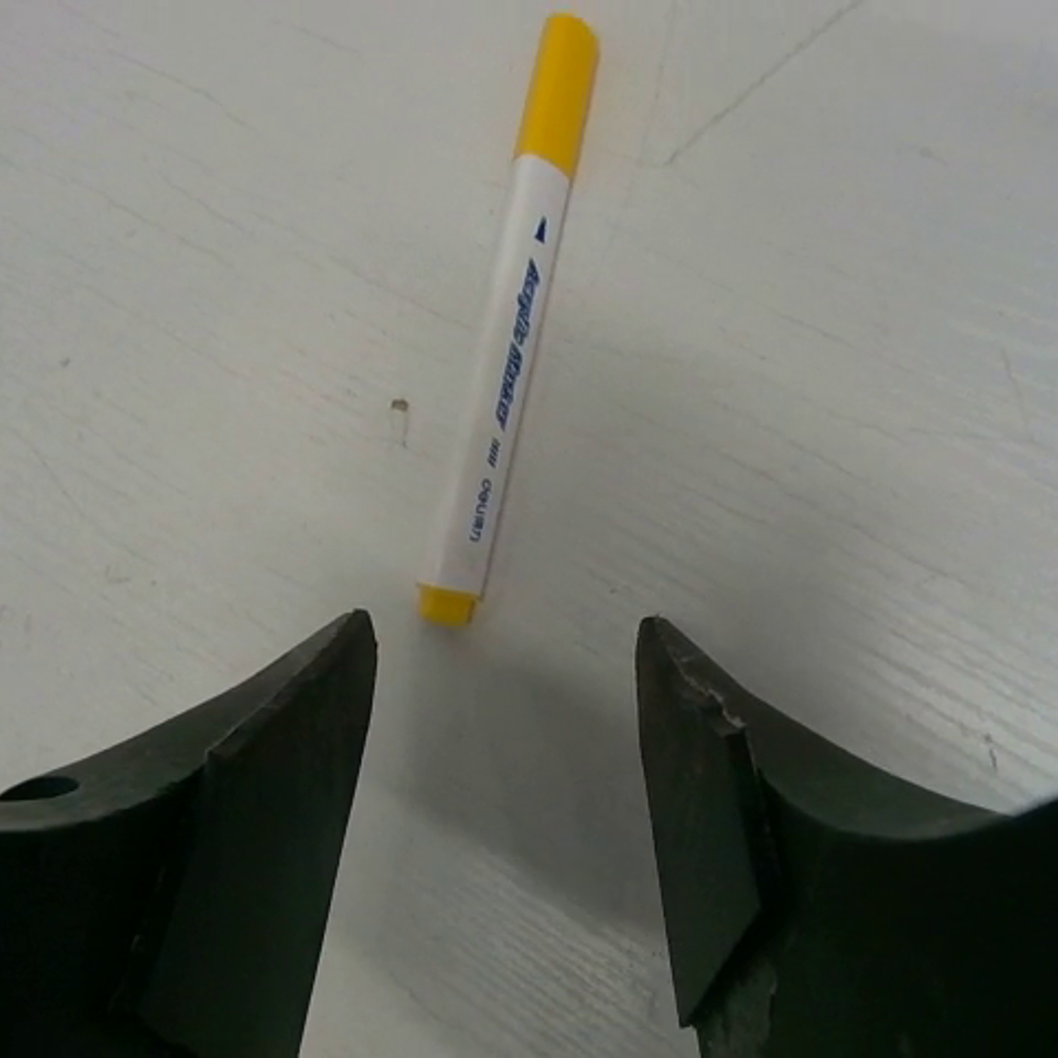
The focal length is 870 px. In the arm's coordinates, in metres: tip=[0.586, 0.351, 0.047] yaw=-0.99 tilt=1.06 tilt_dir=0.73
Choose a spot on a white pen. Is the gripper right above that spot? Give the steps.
White pen: pixel (565, 71)
Spot straight below the gripper: (532, 642)
Gap right in the picture ~ 0.009 m
Gap up in the picture ~ 0.112 m
Picture right, in the arm's axes = (cos(yaw), sin(yaw)) = (cos(-0.99), sin(-0.99)) = (0.549, -0.836)
Picture up, in the arm's axes = (-sin(yaw), cos(yaw)) = (0.836, 0.549)
Move = gap right * picture right + gap up * picture up = 0.009 * (0.549, -0.836) + 0.112 * (0.836, 0.549) = (0.099, 0.054) m
Target = tip + move = (0.586, 0.351) + (0.099, 0.054) = (0.685, 0.405) m
Length of the move = sqrt(0.099**2 + 0.054**2) = 0.113 m
Lined up (within 0.02 m)? 0.113 >= 0.02, so no
